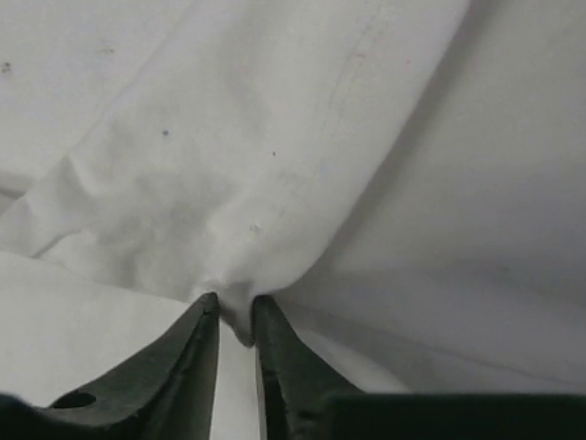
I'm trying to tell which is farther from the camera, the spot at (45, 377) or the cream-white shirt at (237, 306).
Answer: The spot at (45, 377)
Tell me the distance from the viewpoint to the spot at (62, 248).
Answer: 15.9 cm
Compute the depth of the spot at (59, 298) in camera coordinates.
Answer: 18.4 cm
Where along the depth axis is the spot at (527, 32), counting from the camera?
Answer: 11.6 cm
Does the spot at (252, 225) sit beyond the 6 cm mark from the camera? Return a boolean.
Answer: True
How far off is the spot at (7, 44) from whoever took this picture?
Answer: 15.9 cm
